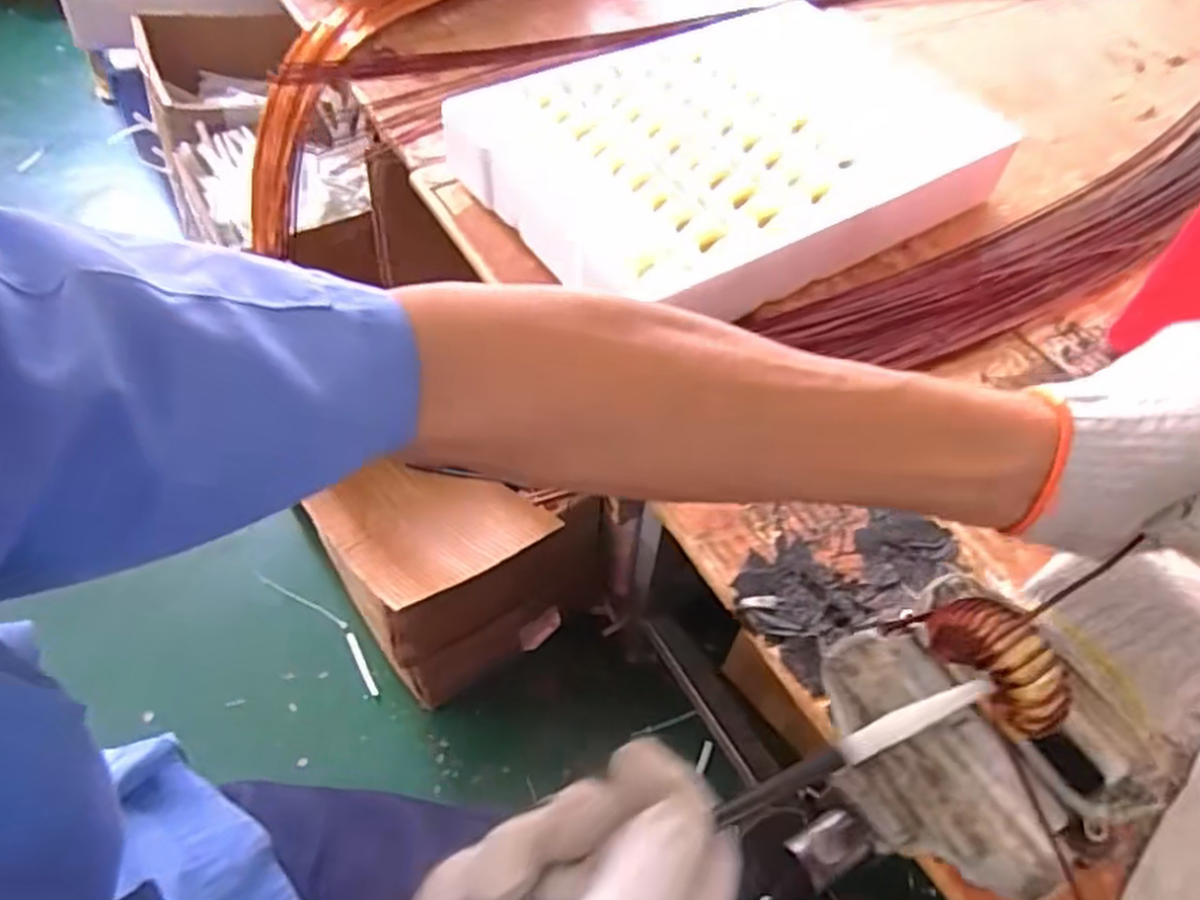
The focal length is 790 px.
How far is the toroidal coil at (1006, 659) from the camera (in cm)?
29.4
